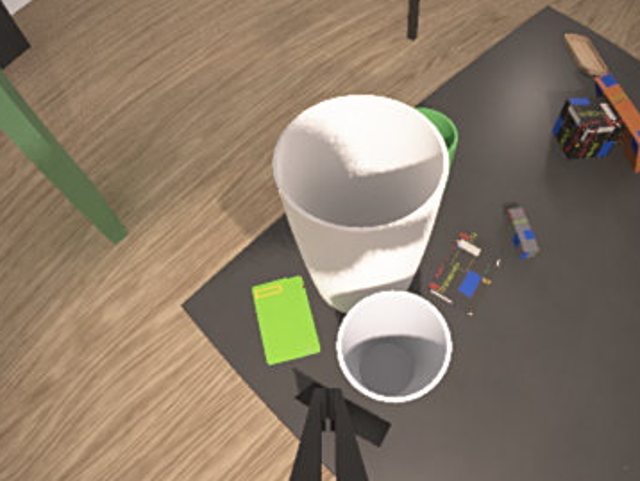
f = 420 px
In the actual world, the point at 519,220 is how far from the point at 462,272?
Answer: 9 cm
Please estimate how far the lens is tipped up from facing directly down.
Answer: 29 deg
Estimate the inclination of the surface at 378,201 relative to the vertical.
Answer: 3 deg
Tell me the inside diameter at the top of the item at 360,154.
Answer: 11 cm
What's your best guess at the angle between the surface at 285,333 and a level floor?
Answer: 0 deg
